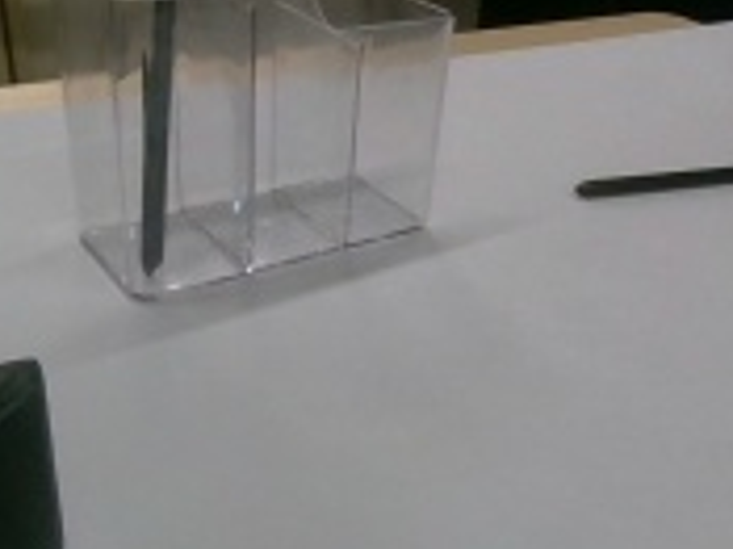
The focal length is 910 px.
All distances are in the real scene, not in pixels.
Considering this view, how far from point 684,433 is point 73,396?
0.596 ft

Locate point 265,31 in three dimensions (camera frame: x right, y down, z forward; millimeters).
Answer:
(-31, -75, 287)

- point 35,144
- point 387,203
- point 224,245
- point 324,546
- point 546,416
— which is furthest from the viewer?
point 35,144

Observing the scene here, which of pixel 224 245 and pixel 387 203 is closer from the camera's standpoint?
pixel 224 245

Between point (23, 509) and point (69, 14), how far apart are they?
24.2cm

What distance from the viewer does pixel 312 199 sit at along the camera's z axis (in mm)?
328

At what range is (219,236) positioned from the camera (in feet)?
1.023

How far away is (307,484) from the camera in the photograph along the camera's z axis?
0.240 metres

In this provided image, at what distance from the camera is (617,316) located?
1.064 ft

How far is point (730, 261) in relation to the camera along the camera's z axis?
1.203 feet

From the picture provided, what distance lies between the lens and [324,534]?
0.737ft

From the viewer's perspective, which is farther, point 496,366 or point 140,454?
point 496,366

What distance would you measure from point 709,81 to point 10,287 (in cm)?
44.1

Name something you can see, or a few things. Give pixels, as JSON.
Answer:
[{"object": "clear plastic organizer", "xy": [253, 98]}]

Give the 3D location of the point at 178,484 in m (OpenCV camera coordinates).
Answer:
(-0.050, 0.055, 0.237)

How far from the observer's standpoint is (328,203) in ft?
1.091

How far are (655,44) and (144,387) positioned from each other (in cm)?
49.1

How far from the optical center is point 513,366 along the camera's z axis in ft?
0.964
